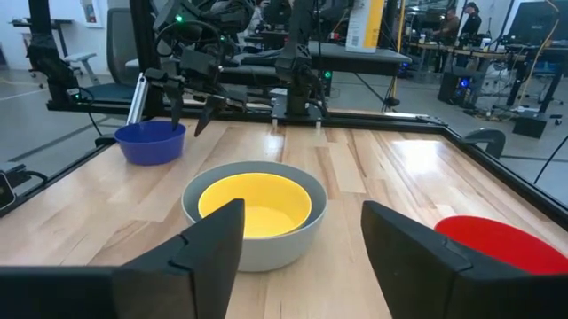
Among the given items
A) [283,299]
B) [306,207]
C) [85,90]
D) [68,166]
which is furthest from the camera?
[85,90]

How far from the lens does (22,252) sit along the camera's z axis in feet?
0.973

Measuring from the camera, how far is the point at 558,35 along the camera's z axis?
3.229m

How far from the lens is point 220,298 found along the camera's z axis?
78 millimetres

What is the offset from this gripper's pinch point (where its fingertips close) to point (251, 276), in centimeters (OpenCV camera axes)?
(-4.0, 9.7, 17.7)

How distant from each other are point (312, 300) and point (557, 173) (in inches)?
127.00

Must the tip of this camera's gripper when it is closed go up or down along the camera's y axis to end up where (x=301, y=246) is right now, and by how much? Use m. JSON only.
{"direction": "down", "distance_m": 0.069}

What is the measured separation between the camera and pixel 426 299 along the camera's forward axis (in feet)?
0.221

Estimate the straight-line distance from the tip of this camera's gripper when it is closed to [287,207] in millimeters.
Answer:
245

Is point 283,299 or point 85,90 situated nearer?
point 283,299

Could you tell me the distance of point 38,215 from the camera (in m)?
0.349

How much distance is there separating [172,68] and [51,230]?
0.321 meters

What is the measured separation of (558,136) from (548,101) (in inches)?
16.68

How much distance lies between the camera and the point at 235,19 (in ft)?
1.725

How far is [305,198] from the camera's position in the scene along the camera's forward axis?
0.327m

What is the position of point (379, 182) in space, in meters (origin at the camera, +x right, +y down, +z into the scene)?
(0.162, 0.035, 0.473)

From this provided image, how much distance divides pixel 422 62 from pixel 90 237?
206.95 inches

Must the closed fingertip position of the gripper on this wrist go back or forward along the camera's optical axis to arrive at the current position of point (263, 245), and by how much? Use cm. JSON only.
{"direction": "forward", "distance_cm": 16.0}

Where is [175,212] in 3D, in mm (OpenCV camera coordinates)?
(-136, 66, 371)

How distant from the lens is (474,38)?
386.5cm

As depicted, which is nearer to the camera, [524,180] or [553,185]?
[524,180]

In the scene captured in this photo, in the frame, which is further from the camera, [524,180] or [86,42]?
[86,42]

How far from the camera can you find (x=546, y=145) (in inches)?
118.18

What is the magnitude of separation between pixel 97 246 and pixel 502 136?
755 mm

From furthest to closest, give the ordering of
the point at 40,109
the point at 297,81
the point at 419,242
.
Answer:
the point at 40,109, the point at 297,81, the point at 419,242

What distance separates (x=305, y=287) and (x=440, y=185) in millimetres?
318

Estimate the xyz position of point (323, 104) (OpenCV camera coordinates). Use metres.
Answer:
(0.105, -0.140, 0.712)
